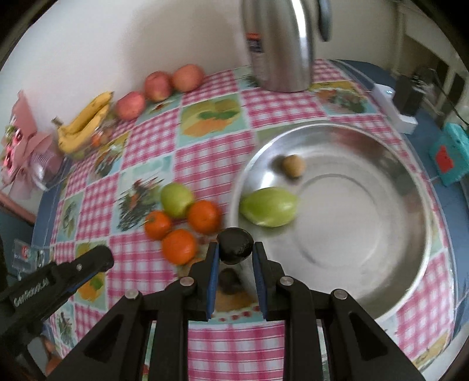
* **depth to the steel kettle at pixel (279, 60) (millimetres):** 224
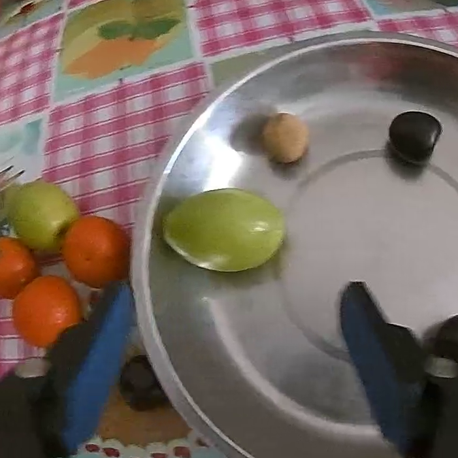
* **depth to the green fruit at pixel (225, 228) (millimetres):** 173
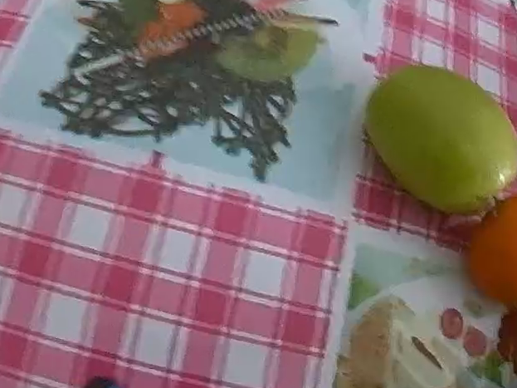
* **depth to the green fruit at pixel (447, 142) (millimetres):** 138
